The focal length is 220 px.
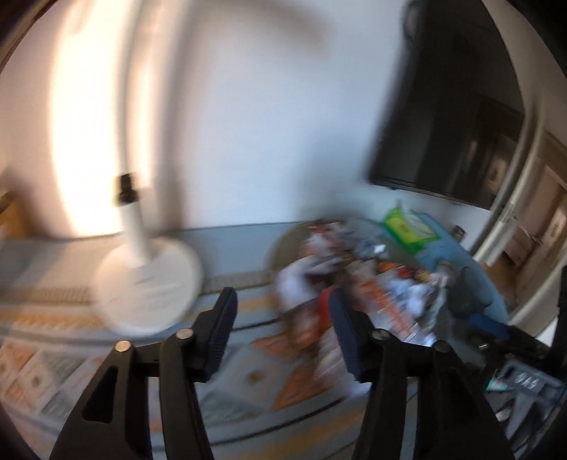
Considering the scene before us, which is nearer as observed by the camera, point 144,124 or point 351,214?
point 144,124

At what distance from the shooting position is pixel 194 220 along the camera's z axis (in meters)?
0.341

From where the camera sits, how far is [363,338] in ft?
0.239

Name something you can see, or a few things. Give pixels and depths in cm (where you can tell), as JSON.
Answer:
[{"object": "patterned cloth", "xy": [43, 357]}, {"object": "bowl", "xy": [280, 248], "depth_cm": 26.4}, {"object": "lamp", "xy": [149, 283], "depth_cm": 23.5}]

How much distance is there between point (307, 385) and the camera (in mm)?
201

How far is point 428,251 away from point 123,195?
60.2 centimetres

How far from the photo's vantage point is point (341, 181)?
39.6 cm

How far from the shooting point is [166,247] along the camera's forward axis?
285mm

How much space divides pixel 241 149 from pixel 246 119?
0.045 m

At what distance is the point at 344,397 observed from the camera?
0.636 ft

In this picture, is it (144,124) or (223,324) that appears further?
(144,124)

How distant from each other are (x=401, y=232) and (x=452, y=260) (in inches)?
6.21

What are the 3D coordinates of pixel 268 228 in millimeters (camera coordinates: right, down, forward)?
(-24, -16, 394)

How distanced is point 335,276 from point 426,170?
0.271 m

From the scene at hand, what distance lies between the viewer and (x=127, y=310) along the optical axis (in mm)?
198

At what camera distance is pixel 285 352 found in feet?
0.752

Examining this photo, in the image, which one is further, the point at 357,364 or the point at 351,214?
the point at 351,214

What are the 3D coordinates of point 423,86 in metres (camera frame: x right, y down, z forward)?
(0.202, -0.213, 0.205)
